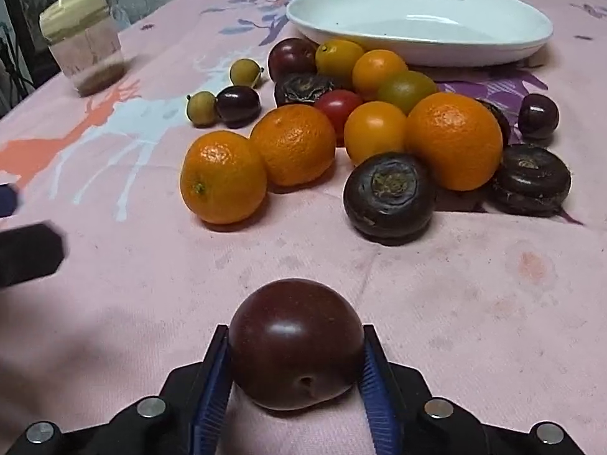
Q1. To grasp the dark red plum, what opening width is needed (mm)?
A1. That'd be about 37 mm.

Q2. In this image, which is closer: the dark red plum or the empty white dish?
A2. That would be the dark red plum.

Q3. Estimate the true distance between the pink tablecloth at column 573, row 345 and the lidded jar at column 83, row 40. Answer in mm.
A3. ~462 mm

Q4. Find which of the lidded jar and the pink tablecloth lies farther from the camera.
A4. That would be the lidded jar.

